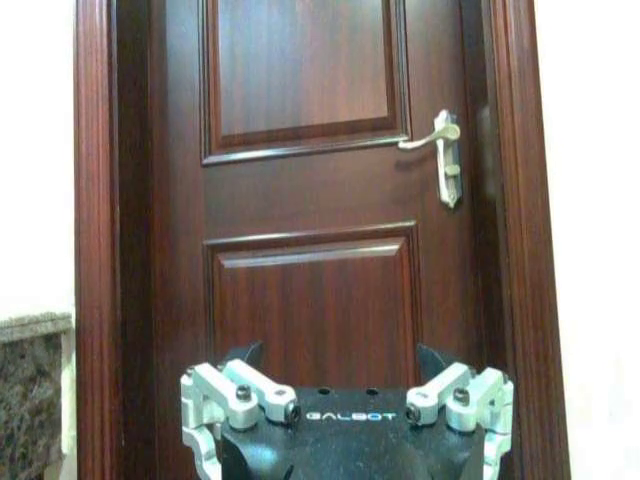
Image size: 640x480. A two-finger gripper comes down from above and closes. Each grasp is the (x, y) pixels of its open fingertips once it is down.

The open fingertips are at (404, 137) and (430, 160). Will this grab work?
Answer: Yes

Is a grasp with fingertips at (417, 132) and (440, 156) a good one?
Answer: Yes

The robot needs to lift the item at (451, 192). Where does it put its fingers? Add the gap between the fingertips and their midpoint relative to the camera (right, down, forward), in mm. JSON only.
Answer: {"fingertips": [[420, 137], [434, 154]], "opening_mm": 36, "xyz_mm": [201, -144, 644]}

